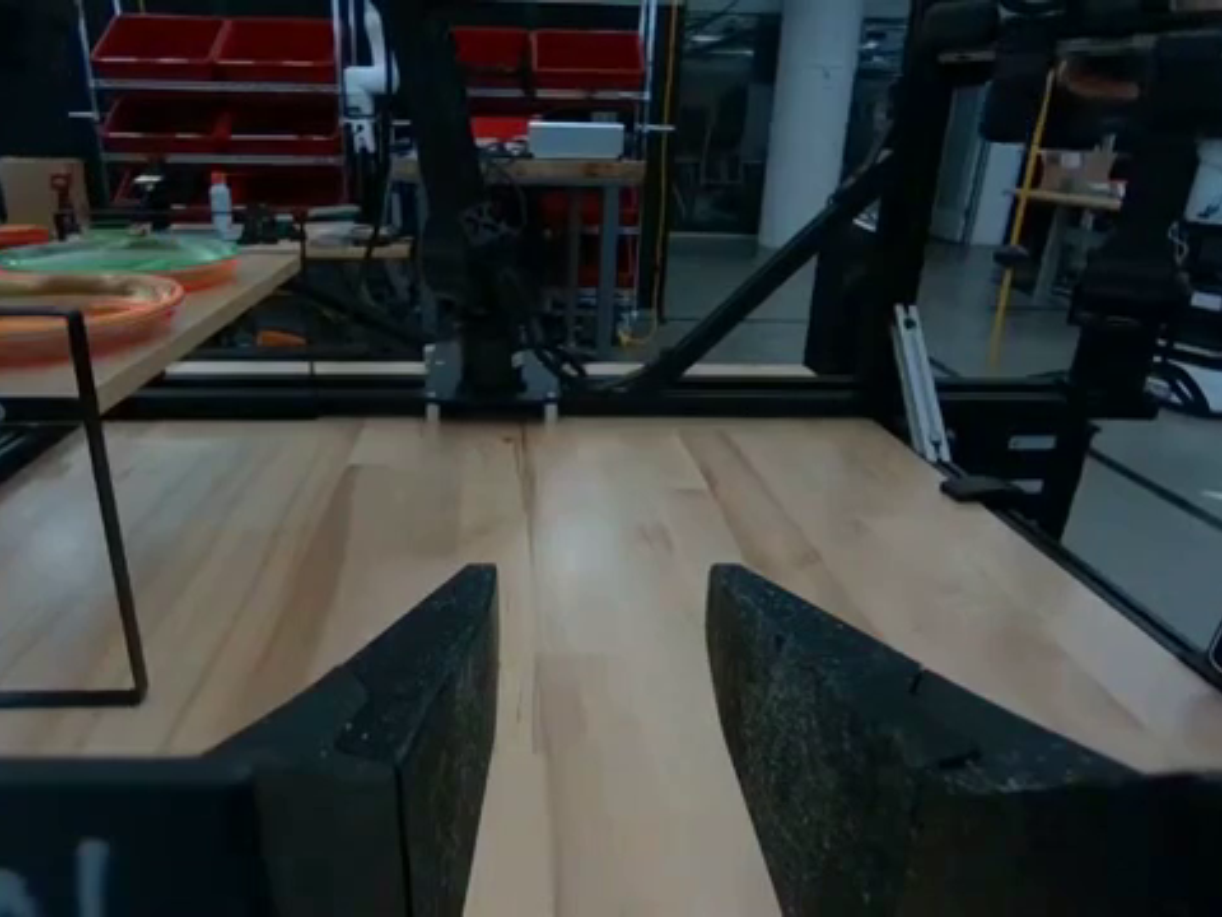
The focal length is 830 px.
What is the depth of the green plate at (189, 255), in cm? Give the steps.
Actual size ≈ 15.4 cm
Edge pixels: (6, 252), (235, 252)
Size in the image = 235 - 6 = 229 px
Depth = focal length · actual size / size in the image = 830 · 15.4 / 229 = 55.8 cm
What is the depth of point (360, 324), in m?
2.410
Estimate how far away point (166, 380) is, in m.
0.774
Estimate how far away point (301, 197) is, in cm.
380.6
